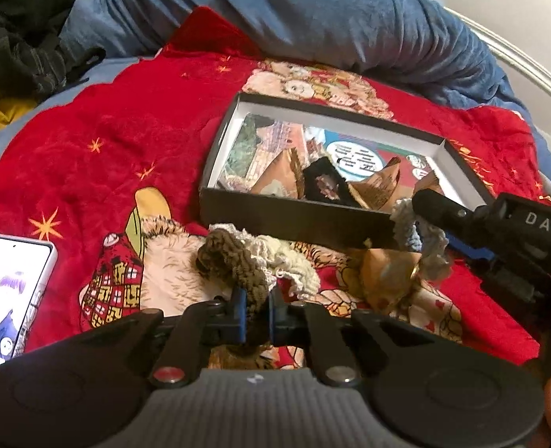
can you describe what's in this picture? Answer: an open box with several soft fabric items in it sits on a patterned cloth, with a few more fabric pieces lying in front and to the side. black gripper parts reach in from the bottom and right, and part of a device with a light frame shows at the left edge. there's some bunched fabric along the back.
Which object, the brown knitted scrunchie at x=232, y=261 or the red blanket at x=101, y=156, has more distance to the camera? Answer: Of the brown knitted scrunchie at x=232, y=261 and the red blanket at x=101, y=156, the one farther from the camera is the red blanket.
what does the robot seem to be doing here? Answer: sorting scrunchies into a box
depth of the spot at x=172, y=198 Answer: Looking through the camera, the spot at x=172, y=198 is about 23.7cm away.
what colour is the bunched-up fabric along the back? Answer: blue
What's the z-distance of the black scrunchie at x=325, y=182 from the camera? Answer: Measured from the camera, the black scrunchie at x=325, y=182 is 25.4cm away.
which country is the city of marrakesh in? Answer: morocco
